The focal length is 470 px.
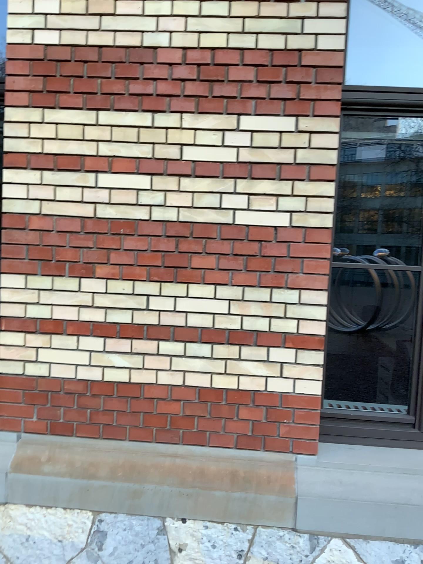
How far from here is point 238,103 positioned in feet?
6.97

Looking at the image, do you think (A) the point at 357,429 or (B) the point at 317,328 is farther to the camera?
(A) the point at 357,429

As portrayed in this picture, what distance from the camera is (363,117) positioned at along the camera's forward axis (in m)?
2.25

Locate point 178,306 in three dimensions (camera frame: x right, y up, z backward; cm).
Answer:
(-15, -14, -219)

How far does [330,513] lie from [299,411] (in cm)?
45

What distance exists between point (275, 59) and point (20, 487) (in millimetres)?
2292

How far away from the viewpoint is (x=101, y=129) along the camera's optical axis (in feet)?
7.11

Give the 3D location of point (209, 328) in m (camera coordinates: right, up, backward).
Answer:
(-0.01, -0.24, -2.18)

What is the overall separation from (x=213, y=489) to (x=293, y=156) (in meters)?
1.56

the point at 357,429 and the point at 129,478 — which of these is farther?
the point at 357,429

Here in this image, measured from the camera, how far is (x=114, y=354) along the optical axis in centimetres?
222

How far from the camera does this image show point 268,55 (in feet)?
6.88

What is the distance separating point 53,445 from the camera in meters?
2.25

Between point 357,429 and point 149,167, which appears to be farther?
point 357,429

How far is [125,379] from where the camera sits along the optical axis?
222cm

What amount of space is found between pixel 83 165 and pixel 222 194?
0.66m

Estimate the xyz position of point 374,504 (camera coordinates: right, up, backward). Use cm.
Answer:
(73, -102, -209)

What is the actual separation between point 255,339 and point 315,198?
70 centimetres

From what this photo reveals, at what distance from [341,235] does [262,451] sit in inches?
42.7

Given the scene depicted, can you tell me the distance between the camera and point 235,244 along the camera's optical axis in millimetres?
2158

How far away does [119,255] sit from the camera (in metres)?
2.19
